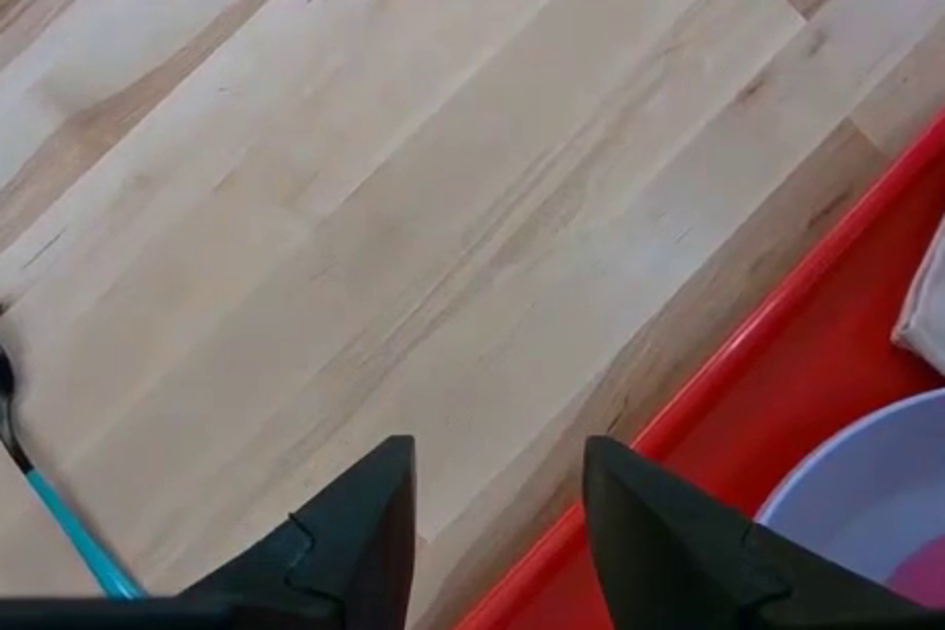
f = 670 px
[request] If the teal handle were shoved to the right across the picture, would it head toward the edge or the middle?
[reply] The middle
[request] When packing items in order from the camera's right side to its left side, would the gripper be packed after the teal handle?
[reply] No
